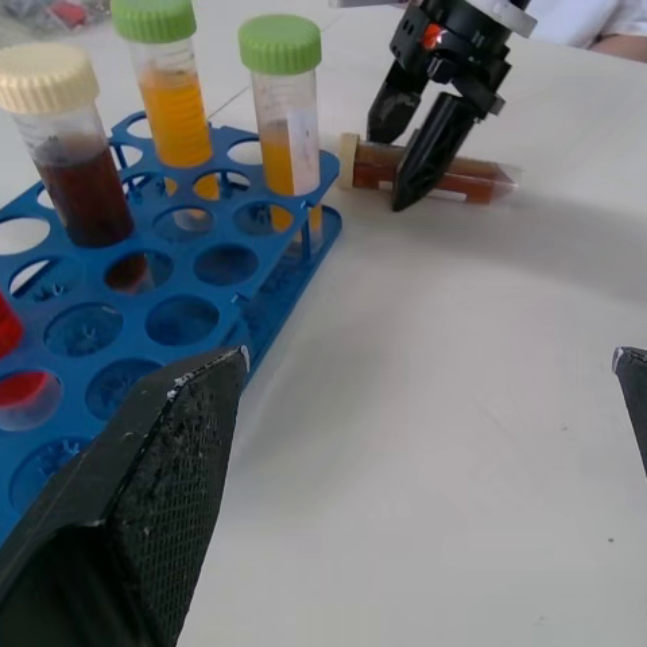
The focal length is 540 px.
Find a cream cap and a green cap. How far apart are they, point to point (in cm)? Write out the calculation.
Cream cap: at (38, 77), depth ~ 18.3 cm
Green cap: at (281, 46), depth ~ 22.1 cm
Gap across the image ~ 8.3 cm
Depth gap = 22.1 - 18.3 = 3.8 cm
Total distance = sqrt(gap across the image**2 + depth gap**2) = sqrt(8.3**2 + 3.8**2) = 9.1 cm
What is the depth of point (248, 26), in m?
0.23
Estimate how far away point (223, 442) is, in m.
0.09
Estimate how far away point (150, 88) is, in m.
0.25
